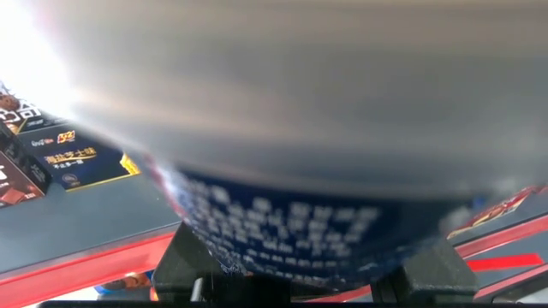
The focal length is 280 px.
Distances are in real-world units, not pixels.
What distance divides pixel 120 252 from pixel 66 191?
0.145 m

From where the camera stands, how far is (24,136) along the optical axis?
323 millimetres

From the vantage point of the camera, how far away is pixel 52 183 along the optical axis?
1.304ft

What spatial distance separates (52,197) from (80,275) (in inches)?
5.16

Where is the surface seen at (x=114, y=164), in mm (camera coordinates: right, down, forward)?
(-218, 11, 380)

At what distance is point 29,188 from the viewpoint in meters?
0.368

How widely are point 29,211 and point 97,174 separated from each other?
95mm

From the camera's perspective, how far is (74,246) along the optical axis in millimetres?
324

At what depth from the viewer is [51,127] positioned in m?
0.325

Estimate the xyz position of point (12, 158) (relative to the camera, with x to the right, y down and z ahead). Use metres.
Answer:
(-0.324, 0.003, 0.343)

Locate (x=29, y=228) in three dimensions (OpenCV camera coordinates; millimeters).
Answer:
(-306, 90, 346)

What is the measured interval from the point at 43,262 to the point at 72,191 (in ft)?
0.337

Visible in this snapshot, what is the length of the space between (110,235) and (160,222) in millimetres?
60

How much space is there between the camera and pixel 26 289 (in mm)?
309

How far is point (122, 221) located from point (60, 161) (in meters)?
0.114

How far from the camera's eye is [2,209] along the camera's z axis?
370 mm

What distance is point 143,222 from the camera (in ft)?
1.120

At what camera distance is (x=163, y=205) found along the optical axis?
1.173 ft
